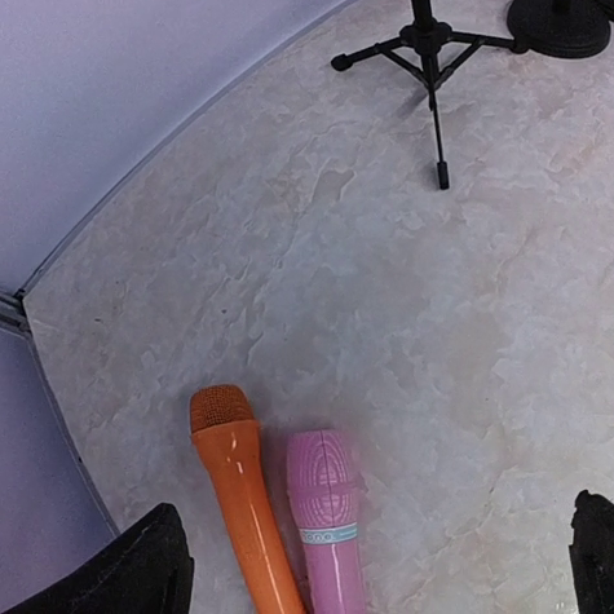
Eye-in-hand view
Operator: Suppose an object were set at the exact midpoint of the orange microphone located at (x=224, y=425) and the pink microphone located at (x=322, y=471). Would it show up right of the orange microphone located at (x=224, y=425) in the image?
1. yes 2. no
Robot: 1
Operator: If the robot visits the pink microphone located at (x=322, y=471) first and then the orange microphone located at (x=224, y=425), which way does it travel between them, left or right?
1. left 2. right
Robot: 1
